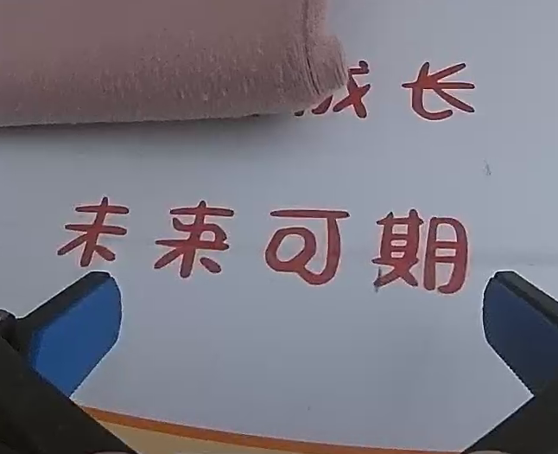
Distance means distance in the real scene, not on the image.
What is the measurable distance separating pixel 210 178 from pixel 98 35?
0.218ft

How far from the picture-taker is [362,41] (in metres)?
0.237

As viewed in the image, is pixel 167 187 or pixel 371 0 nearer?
pixel 167 187

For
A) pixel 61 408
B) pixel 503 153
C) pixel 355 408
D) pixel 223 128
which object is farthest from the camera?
pixel 223 128

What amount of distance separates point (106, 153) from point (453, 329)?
137 millimetres

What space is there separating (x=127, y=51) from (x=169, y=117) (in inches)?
1.06

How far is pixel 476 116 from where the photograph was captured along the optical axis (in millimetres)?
210

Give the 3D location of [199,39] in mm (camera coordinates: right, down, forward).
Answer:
(-26, -60, 202)

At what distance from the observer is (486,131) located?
0.679 feet

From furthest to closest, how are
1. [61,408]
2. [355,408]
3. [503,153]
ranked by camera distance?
1. [503,153]
2. [355,408]
3. [61,408]

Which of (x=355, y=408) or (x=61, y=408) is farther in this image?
(x=355, y=408)

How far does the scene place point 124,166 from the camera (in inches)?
8.99

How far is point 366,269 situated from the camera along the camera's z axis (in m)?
0.192

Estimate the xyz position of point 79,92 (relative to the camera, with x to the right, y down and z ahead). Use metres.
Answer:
(-0.071, -0.046, 0.218)

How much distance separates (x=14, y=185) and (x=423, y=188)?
0.151m

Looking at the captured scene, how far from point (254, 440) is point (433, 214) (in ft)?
0.282

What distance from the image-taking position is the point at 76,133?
0.789 ft

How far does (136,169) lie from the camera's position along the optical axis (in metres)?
0.227

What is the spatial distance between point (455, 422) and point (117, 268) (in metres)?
0.115

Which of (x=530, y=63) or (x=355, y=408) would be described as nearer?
(x=355, y=408)

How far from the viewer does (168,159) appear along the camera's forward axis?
0.742ft

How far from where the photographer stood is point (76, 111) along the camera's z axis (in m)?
0.224

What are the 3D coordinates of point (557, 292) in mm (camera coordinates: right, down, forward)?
(80, 21, 175)
